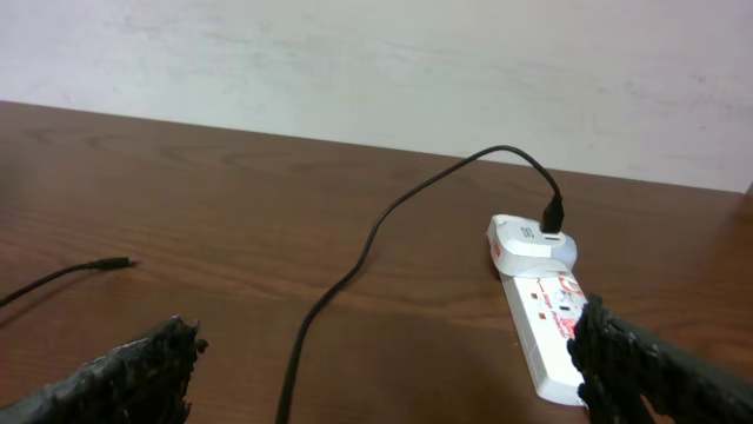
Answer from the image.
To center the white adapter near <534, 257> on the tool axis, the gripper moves 13.6 centimetres right and 10.0 centimetres down.
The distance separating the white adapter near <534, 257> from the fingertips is 26.8 centimetres.
